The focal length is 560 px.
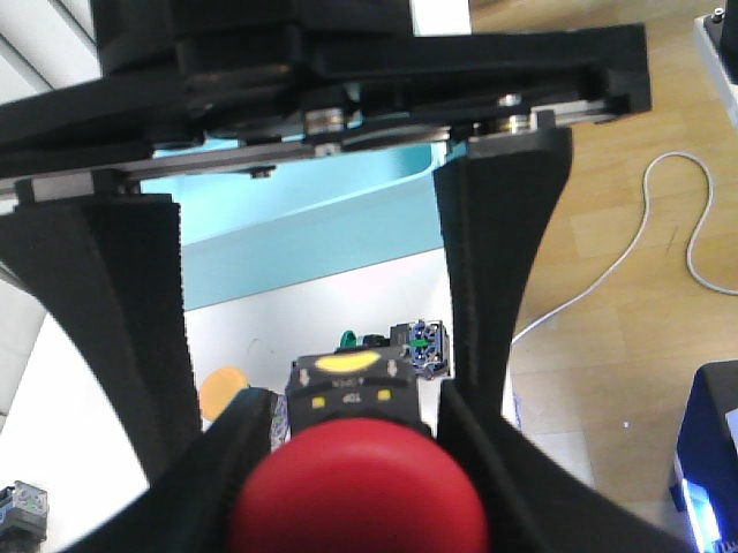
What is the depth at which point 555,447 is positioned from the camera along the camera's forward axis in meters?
1.022

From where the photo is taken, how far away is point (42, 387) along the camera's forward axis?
0.542 metres

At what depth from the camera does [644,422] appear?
997 millimetres

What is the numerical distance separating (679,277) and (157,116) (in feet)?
3.867

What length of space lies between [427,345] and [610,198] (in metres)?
0.992

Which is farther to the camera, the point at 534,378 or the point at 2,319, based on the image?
the point at 534,378

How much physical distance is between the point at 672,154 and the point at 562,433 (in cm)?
65.4

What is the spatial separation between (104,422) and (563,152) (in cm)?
49.8

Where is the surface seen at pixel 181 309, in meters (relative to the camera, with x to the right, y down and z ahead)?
(-0.044, 0.013, 0.131)

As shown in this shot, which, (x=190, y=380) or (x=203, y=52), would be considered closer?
(x=203, y=52)

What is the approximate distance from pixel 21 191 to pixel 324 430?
3.02 inches

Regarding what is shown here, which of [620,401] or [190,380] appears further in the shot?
[620,401]

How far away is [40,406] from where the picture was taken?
0.529 metres

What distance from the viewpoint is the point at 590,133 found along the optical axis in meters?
1.339

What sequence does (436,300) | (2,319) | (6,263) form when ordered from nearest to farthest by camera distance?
(6,263) < (436,300) < (2,319)

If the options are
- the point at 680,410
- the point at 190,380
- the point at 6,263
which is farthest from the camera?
the point at 680,410

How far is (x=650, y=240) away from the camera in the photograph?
1.152 metres

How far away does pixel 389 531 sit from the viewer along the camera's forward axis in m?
0.076

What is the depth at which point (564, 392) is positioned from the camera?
1.065 meters

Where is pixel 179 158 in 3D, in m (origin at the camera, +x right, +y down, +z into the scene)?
(-0.040, -0.020, 0.119)

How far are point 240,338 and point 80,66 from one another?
0.423 metres

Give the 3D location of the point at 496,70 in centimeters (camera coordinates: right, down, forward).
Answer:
(2.4, -3.4, 10.7)

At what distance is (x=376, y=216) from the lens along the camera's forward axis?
16.32 inches
